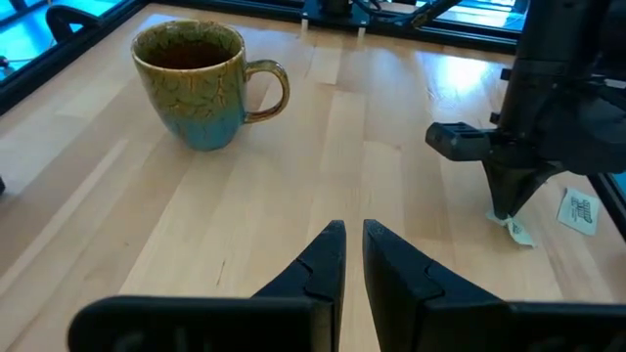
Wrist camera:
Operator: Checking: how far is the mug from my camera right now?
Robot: The mug is at a depth of 276mm.
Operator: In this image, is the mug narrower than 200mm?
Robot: Yes.
